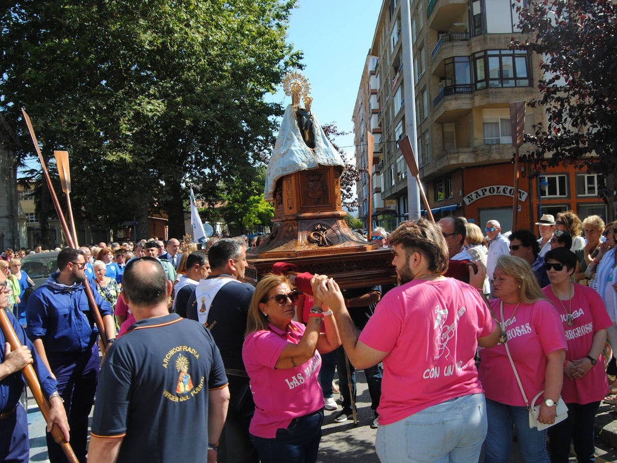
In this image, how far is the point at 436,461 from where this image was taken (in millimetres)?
2319

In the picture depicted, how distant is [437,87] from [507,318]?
2579 cm

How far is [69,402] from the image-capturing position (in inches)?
163

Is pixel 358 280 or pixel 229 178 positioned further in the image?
pixel 229 178

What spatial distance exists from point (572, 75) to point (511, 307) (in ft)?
9.54

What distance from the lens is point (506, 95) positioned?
23564 millimetres

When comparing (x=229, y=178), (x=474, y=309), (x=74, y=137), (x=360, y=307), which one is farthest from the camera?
(x=229, y=178)

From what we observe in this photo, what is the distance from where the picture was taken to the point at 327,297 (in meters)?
2.46

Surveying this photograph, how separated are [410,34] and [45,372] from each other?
8.31m

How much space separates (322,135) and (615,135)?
2639 millimetres

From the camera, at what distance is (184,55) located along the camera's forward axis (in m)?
19.2

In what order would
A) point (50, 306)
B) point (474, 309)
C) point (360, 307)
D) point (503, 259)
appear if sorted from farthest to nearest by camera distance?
point (360, 307) > point (50, 306) > point (503, 259) > point (474, 309)

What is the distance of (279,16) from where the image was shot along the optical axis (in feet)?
82.2

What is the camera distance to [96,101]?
1724 centimetres

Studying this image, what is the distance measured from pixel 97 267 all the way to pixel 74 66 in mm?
14400

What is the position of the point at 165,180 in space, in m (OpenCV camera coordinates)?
(-5.88, -2.10, 20.62)

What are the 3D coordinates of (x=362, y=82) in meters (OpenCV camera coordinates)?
(7.55, -20.79, 69.85)

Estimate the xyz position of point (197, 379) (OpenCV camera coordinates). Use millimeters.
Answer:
(-527, 706, 2389)

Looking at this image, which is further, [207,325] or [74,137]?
[74,137]

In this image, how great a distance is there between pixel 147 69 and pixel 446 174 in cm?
1670

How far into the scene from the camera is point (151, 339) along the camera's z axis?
7.36ft

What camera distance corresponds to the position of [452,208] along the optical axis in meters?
26.2

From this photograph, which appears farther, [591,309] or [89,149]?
[89,149]
